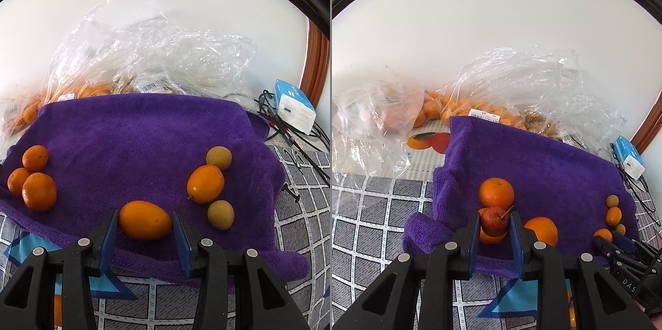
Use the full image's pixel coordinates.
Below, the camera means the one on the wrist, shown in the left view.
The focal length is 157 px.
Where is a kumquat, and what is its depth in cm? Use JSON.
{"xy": [145, 220], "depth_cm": 10.7}
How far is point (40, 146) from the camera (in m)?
0.177
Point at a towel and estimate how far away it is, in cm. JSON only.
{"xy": [142, 131], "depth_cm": 20.4}
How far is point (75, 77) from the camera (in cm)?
26.4
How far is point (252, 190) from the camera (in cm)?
12.0
